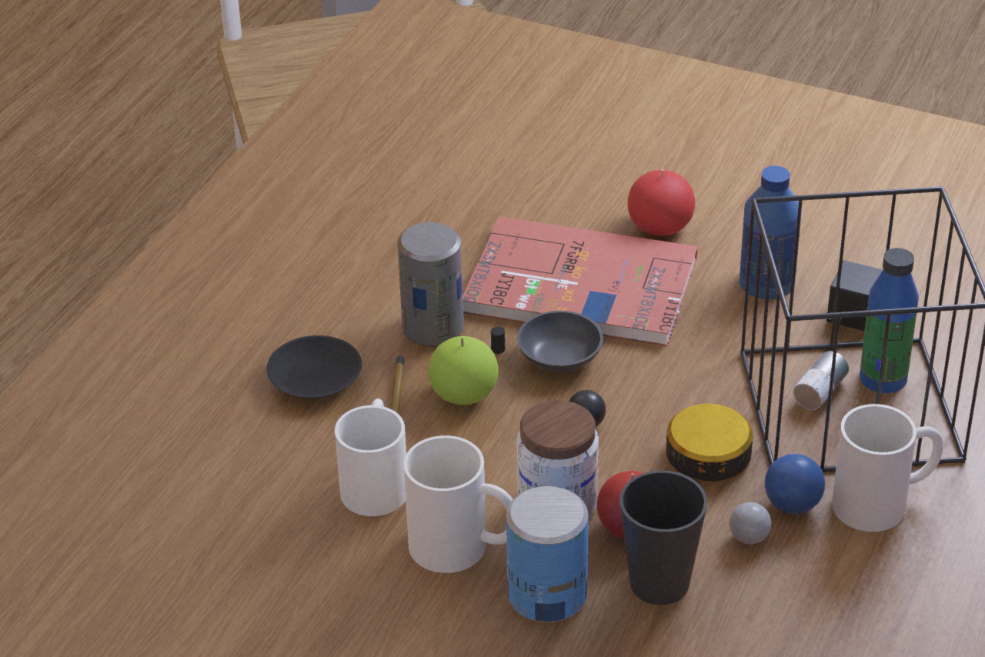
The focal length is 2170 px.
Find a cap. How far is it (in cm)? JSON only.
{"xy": [498, 340], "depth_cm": 228.5}
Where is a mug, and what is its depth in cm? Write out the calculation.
Location: (878, 466)
Edges: (846, 524), (904, 414)
Span in pixels = √((904 - 846)² + (524 - 414)²) = 124 px
True span ≈ 12.0 cm
Depth = focal length · true span / span in pixels = 2170 · 12.0 / 124 = 210.0 cm
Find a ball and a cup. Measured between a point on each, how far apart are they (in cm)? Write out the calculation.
Ball: pixel (749, 523), depth ≈ 204.9 cm
Cup: pixel (662, 533), depth ≈ 194.0 cm
Gap across the image ≈ 9.1 cm
Depth gap = 204.9 - 194.0 = 10.9 cm
Total distance = √(gap across the image² + depth gap²) = √(9.1² + 10.9²) = 14.2 cm
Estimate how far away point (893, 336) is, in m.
2.19
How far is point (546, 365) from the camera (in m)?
2.24
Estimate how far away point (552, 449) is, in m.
2.03
